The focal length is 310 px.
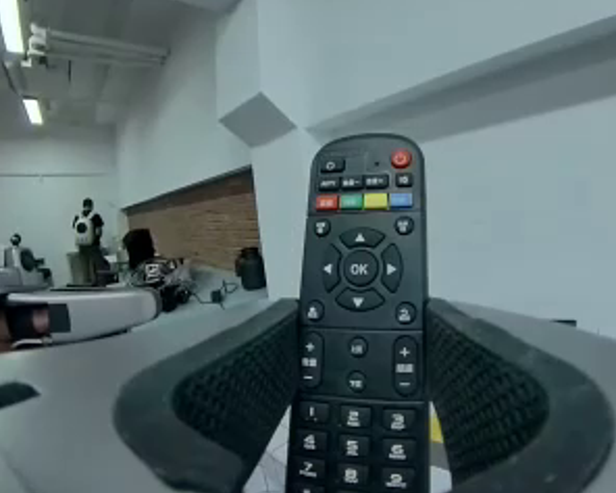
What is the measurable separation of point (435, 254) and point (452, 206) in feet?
0.604

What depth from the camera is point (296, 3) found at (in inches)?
42.97

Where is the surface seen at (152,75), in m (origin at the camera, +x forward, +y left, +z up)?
(3.191, 1.895, 1.849)

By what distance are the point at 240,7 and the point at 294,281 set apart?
1253 mm

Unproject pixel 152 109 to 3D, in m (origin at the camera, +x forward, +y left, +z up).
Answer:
(3.223, 1.812, 1.435)

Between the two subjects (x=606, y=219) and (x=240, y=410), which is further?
(x=606, y=219)

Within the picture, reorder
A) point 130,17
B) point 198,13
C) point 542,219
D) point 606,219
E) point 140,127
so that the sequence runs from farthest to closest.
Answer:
point 140,127, point 130,17, point 198,13, point 542,219, point 606,219

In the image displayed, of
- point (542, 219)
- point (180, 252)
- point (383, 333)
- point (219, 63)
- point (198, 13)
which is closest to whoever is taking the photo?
point (383, 333)

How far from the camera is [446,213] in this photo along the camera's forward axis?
979 mm

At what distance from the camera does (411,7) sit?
2.347ft

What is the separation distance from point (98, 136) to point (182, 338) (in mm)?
7036

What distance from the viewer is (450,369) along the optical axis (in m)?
0.093

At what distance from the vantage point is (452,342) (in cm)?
9.2

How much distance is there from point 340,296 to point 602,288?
95.0cm

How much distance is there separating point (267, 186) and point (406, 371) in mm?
1401

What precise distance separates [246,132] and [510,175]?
1124mm

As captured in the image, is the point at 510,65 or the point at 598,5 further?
the point at 510,65

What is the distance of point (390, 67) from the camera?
0.832m

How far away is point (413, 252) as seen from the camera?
10.5 centimetres

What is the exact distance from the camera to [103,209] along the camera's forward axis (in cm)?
574.4

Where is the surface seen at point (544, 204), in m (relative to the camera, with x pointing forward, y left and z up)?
(0.729, -0.648, 0.078)

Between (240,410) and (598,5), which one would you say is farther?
(598,5)

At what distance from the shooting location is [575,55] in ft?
1.749
